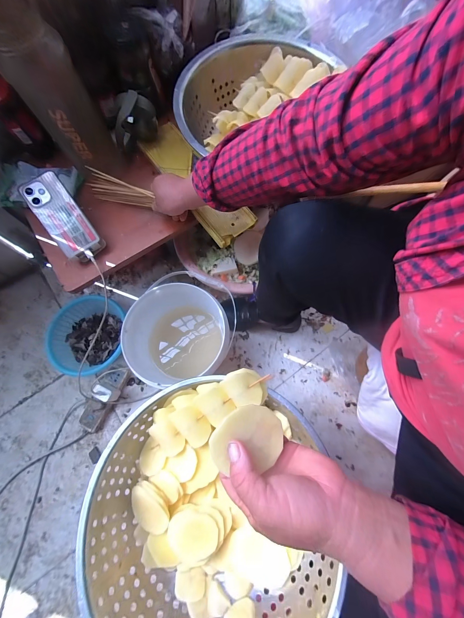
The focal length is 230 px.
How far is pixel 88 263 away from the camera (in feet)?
1.62

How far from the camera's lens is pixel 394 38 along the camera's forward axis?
0.18 metres

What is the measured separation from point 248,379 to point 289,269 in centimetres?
17.3

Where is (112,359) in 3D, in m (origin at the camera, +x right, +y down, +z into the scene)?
(-0.322, 0.137, 0.630)

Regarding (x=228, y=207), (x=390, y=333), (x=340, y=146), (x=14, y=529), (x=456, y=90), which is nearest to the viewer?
(x=456, y=90)

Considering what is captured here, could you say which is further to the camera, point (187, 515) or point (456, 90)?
point (187, 515)

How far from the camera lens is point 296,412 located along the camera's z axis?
0.36 m

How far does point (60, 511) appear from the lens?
1.880 feet

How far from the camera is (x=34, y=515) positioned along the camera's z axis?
0.57m

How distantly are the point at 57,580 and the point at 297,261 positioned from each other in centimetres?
85.7

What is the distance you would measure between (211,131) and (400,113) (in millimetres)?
517

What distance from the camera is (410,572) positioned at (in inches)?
6.42

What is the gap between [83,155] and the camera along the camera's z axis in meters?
0.47

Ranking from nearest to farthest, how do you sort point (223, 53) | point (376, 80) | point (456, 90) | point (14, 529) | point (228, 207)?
1. point (456, 90)
2. point (376, 80)
3. point (228, 207)
4. point (223, 53)
5. point (14, 529)

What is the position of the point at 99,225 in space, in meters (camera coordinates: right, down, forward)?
(-0.294, -0.185, 0.520)

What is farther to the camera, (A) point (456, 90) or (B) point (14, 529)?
(B) point (14, 529)

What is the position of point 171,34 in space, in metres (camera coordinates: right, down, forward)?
(-0.125, -0.567, 0.485)

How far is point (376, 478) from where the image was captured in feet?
1.90

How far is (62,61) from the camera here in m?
0.37

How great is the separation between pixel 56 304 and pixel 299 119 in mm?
817

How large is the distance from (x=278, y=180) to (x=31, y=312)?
81.8 cm

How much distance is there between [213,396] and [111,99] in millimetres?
656

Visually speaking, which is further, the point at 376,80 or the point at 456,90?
the point at 376,80
